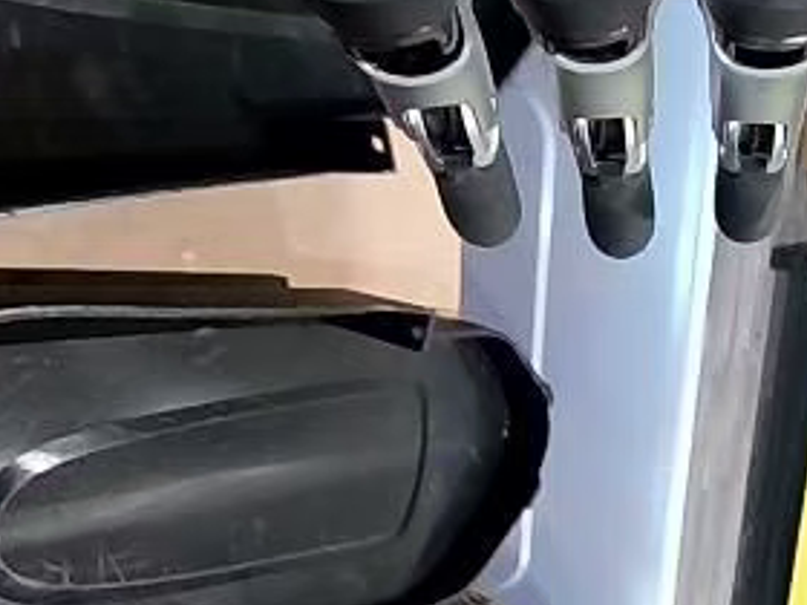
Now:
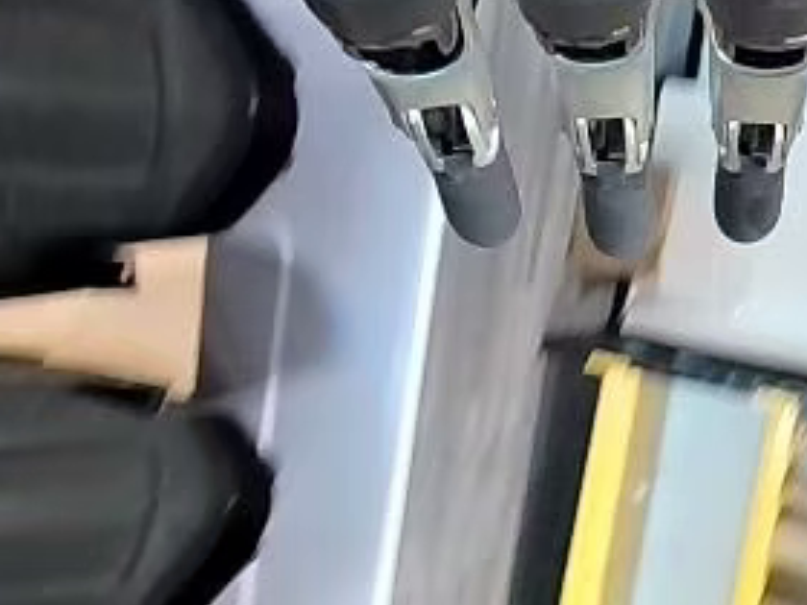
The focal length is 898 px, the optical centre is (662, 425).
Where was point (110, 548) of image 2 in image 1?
[384, 500]
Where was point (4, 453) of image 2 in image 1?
[257, 395]
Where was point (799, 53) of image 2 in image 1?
on the gripper
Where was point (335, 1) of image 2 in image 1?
on the gripper
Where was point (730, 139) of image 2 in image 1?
on the gripper
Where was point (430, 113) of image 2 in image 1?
on the gripper
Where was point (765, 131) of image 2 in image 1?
on the gripper
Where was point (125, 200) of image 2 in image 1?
hidden
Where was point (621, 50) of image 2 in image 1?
on the gripper
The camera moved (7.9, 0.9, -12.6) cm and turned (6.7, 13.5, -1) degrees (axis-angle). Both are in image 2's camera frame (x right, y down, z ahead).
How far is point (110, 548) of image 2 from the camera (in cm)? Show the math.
In image 1: (384, 500)
Lens distortion: small
Without the rotation = (384, 500) rotated by (-6.7, -13.5, 1) degrees = (118, 615)
Disparity in y = 615 − 548 = 67 px
Pixels from centre = 615 − 425 = 190 px
Depth = (focal length × move down − pixels from centre × move ahead) ÷ disparity = (898 × 0.9 − 190 × (-12.6)) ÷ 67 = (808.2 − (-2394)) ÷ 67 = 3202.2 ÷ 67 = 47.8 cm
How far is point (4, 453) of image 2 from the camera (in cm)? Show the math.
In image 1: (257, 395)
Lens distortion: small
Without the rotation = (257, 395) rotated by (-6.7, -13.5, 1) degrees = (-36, 494)
Disparity in y = 494 − 453 = 41 px
Pixels from centre = 494 − 425 = 69 px
Depth = (focal length × move down − pixels from centre × move ahead) ÷ disparity = (898 × 0.9 − 69 × (-12.6)) ÷ 41 = (808.2 − (-869.4)) ÷ 41 = 1677.6 ÷ 41 = 40.9 cm
